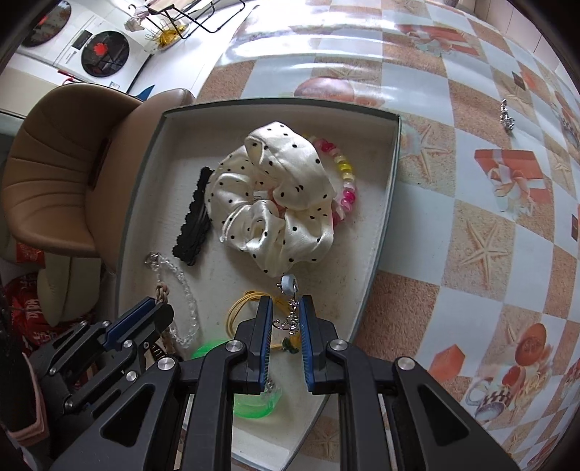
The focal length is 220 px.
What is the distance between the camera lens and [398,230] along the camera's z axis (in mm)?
137

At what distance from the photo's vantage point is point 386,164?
0.450ft

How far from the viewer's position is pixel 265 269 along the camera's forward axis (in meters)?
0.128

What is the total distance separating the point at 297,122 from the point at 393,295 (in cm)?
14.0

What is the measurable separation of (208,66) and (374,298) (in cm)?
148.8

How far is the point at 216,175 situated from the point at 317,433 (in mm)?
226

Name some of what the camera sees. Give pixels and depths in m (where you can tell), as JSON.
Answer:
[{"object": "pale round bead", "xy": [289, 284], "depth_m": 0.127}, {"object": "small silver trinket", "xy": [505, 115]}, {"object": "scrunchie", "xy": [272, 203], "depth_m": 0.124}]

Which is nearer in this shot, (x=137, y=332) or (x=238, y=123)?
(x=137, y=332)

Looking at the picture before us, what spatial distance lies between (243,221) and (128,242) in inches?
5.20

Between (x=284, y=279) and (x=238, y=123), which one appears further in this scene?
(x=238, y=123)

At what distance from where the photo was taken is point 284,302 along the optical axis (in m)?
0.151

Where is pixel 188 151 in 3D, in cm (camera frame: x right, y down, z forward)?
(-9.3, -9.3, 19.0)

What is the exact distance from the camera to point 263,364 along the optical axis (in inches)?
2.67

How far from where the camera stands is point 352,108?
11.7cm

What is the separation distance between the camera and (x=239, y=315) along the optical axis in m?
0.164

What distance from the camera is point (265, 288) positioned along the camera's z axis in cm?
15.8

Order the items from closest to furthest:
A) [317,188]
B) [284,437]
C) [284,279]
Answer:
[317,188], [284,279], [284,437]

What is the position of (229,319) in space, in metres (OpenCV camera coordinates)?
(-0.039, 0.052, 0.152)
